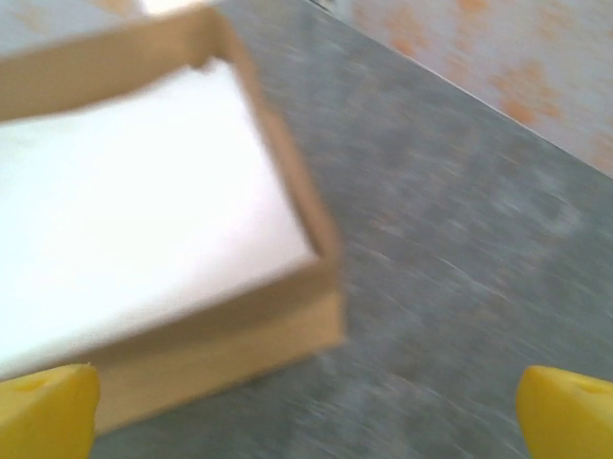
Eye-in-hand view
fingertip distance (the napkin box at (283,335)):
5.7 cm
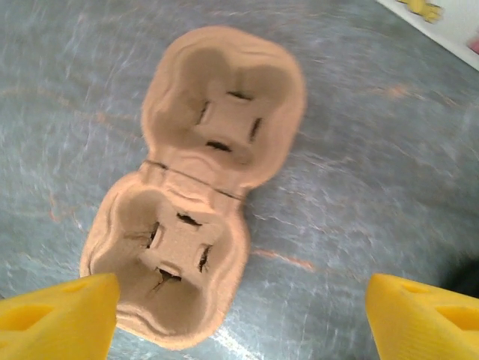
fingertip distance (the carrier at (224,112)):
17.3 cm
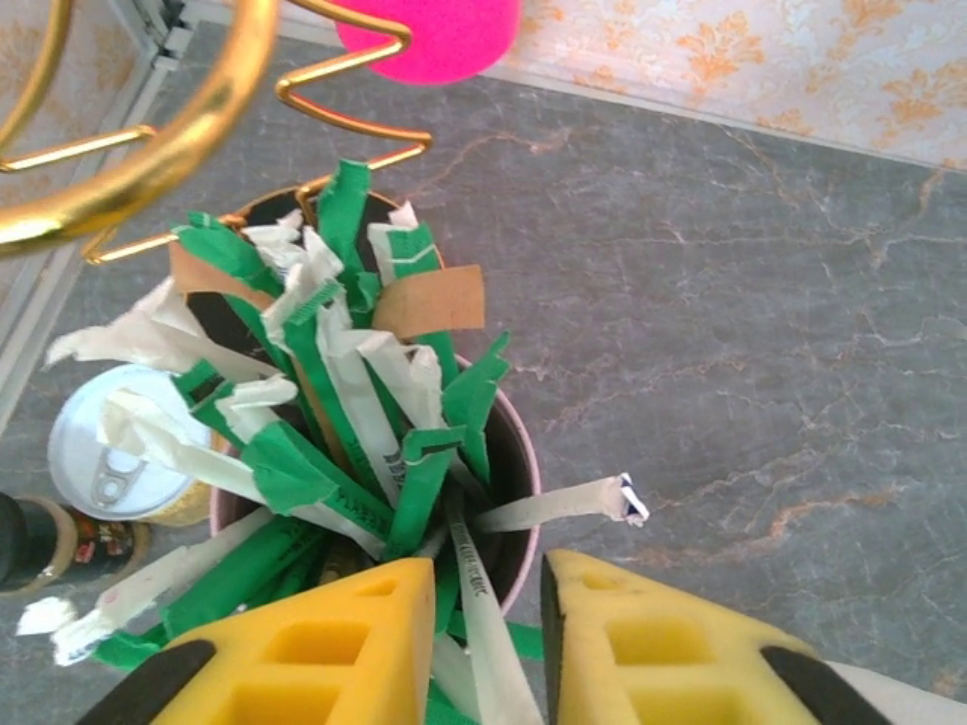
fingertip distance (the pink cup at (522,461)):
10.0 cm
